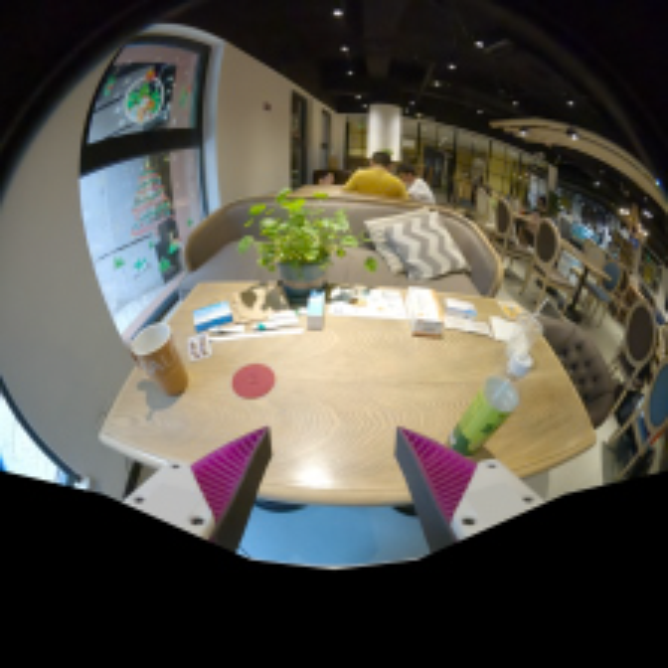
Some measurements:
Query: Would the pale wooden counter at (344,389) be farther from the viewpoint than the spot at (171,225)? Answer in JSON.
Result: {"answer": false}
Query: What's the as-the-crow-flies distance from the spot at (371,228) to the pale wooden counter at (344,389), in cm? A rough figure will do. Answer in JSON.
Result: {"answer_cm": 123}
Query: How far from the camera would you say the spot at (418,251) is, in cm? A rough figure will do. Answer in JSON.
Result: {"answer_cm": 134}
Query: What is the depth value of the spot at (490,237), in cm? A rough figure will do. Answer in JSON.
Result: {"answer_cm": 295}
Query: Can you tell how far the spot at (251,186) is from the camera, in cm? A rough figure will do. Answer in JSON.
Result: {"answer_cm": 215}
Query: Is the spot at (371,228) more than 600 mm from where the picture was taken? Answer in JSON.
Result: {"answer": true}
